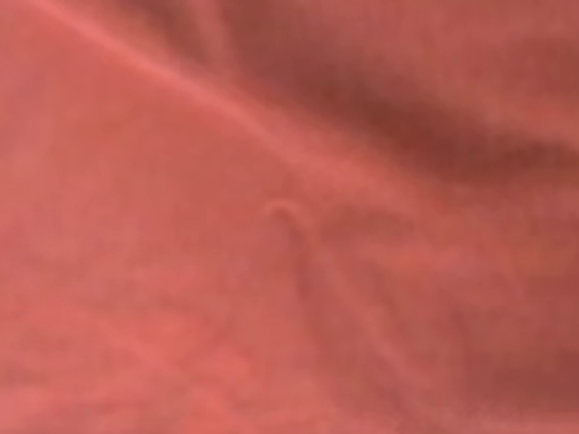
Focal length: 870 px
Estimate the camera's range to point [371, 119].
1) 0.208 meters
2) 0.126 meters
1) 0.208 meters
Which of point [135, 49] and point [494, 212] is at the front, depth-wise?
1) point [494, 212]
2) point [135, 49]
1) point [494, 212]
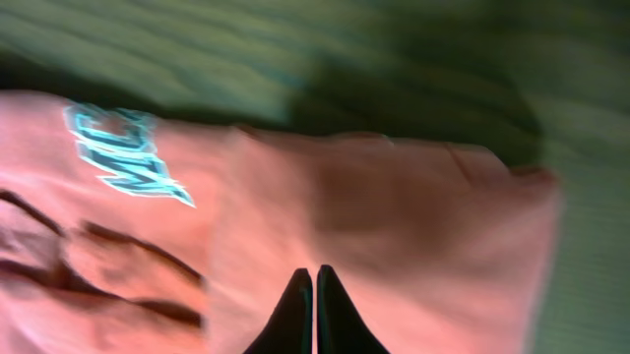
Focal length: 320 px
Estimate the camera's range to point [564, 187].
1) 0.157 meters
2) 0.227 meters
1) 0.157 meters
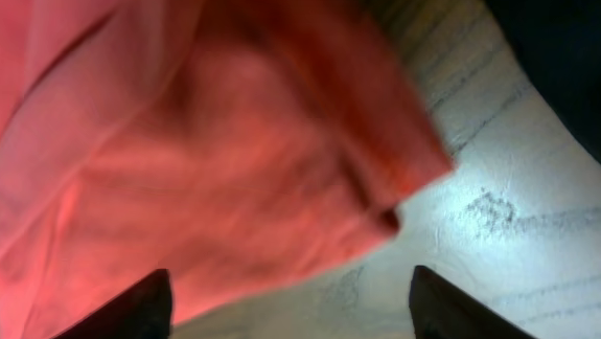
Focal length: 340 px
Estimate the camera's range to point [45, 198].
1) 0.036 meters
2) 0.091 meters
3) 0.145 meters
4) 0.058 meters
3) 0.145 meters
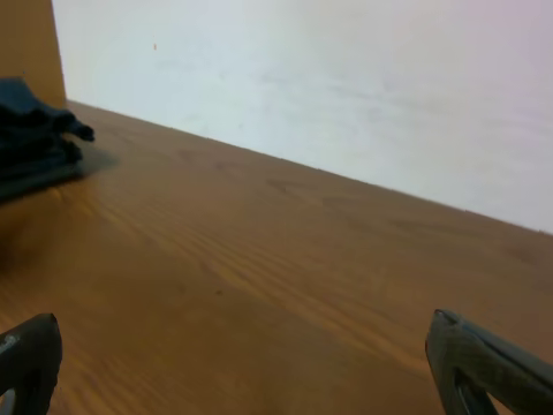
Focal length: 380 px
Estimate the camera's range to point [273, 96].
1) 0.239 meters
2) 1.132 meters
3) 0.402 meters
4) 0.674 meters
4) 0.674 meters
